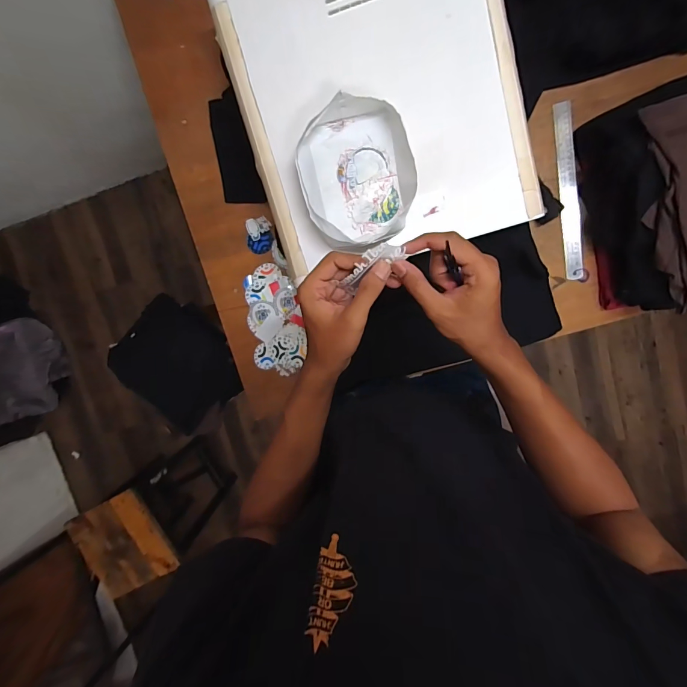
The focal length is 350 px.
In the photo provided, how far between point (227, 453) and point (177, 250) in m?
0.93

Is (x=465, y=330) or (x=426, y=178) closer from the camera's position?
(x=465, y=330)

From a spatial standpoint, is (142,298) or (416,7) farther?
(142,298)

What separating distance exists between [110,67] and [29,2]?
10.05 inches

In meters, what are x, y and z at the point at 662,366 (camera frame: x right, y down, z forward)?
(1.338, 0.095, 1.464)

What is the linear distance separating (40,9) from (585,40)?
1.63 m

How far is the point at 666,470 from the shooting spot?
5.011ft

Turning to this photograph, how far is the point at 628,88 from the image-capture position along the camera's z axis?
2.125ft

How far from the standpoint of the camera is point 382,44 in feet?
1.64

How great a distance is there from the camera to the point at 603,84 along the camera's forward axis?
0.66m

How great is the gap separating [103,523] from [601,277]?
4.817ft

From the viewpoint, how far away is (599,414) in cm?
150.0

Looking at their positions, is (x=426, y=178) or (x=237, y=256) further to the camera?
(x=237, y=256)

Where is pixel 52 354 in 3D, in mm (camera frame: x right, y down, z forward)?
(-1286, 49, 1540)

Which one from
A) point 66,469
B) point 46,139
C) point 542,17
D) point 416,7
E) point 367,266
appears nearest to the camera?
point 367,266

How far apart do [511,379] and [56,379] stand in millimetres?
1893

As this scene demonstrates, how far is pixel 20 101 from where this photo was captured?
1210 millimetres

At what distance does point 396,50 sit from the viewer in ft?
1.64

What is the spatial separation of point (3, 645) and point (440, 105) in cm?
182.2

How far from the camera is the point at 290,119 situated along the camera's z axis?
0.52m

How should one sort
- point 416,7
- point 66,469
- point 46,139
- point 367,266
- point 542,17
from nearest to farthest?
1. point 367,266
2. point 416,7
3. point 542,17
4. point 46,139
5. point 66,469

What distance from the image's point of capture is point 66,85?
4.196 feet

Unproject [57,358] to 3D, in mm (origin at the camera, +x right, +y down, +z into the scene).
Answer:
(-1277, 66, 1558)
